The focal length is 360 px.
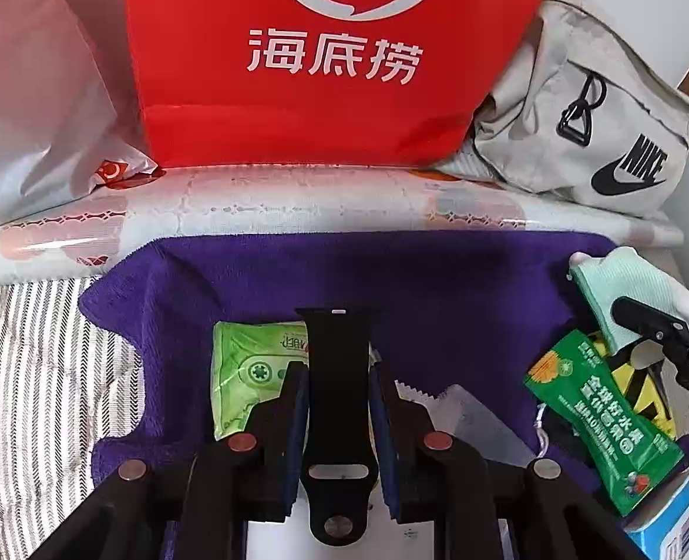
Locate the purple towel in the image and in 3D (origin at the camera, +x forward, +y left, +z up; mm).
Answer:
[402,279], at (199, -32, 0)

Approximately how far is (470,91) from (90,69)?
0.237 metres

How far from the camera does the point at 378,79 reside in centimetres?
18.6

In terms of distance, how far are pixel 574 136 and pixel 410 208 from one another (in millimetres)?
168

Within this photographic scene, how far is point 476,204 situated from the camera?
21.7 cm

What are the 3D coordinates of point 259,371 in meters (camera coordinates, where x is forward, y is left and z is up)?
(0.142, 0.035, -0.038)

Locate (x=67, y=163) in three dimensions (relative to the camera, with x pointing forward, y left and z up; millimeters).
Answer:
(153, 157, 67)

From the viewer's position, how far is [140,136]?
0.198m

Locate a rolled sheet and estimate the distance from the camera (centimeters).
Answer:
(285, 208), 17.8 centimeters

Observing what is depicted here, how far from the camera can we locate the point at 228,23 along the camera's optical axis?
0.139 m

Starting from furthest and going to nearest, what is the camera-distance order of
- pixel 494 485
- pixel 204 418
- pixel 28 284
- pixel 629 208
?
1. pixel 629 208
2. pixel 28 284
3. pixel 204 418
4. pixel 494 485

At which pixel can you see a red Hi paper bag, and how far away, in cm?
(343, 9), 14.3 cm

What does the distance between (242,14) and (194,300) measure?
0.140 meters

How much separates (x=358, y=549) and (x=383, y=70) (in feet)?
0.766

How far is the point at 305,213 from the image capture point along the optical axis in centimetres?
17.9

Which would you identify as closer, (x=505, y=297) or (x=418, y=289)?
(x=418, y=289)

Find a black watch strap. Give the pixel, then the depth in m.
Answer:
[339,402], 0.119 m

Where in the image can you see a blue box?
(666, 532)

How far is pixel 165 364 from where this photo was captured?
129 millimetres

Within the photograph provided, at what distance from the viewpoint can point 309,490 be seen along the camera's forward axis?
113mm

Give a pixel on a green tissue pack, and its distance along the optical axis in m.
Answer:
(249,367), 0.142 m

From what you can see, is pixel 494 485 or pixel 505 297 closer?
pixel 494 485

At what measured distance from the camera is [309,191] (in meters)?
0.189
